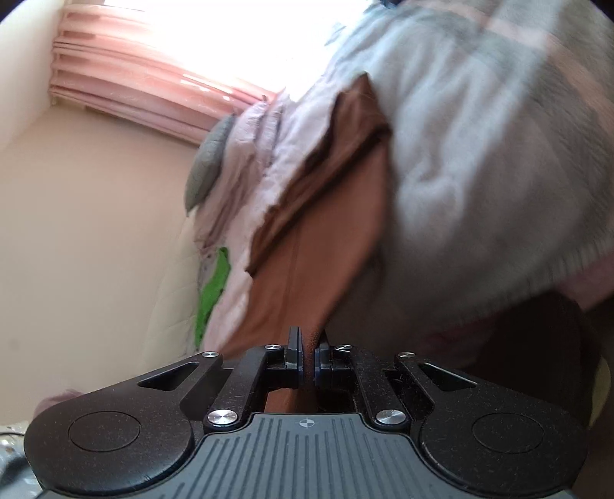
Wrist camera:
How far do you reckon the point at (182, 320) is from the point at (182, 160)? [centimeters] Reply in plain English.
Answer:
The 3D distance between the point at (182, 320) and the point at (182, 160) comes to 139cm.
How far do you reckon the point at (115, 101) is from the point at (231, 199)? [centimeters] Reply in plain English.
Answer:
The 3D distance between the point at (115, 101) and the point at (231, 199) comes to 178cm.
How far do you reckon the point at (154, 191) is from the point at (184, 326)? [centimeters] Reply in plain English.
Answer:
The 3D distance between the point at (154, 191) and the point at (184, 326) comes to 106cm.
checking depth order, the point at (231, 199) or the point at (154, 191) nearer the camera? Reply in plain English.
Answer:
Between the point at (231, 199) and the point at (154, 191), the lens is nearest to the point at (231, 199).
Is the point at (182, 320) or the point at (115, 101) the nearer one? Reply in plain English.
Answer:
Depth-wise, of the point at (182, 320) and the point at (115, 101), the nearer is the point at (182, 320).
Need depth of the point at (290, 39) from the camera. [centimeters] Reply in plain English.
Answer:
The range from the camera to the point at (290, 39) is 177cm.
